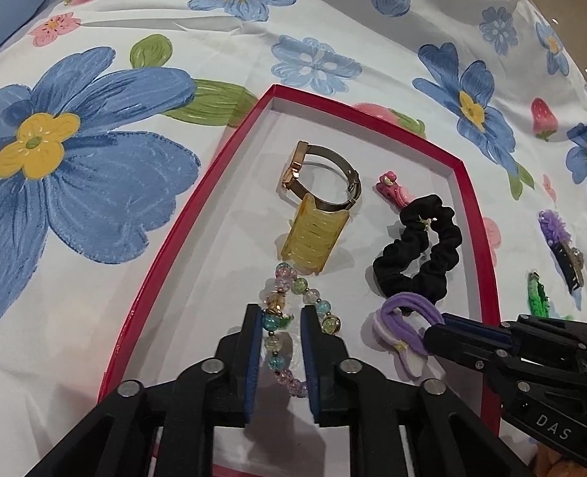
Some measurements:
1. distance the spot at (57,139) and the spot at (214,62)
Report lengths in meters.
0.172 meters
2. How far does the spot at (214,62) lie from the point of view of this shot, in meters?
0.238 meters
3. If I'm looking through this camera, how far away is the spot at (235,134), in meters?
0.181 meters
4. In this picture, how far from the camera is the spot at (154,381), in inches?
4.3 inches
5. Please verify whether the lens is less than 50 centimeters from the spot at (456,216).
yes
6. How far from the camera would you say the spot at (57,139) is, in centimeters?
14.4 centimeters
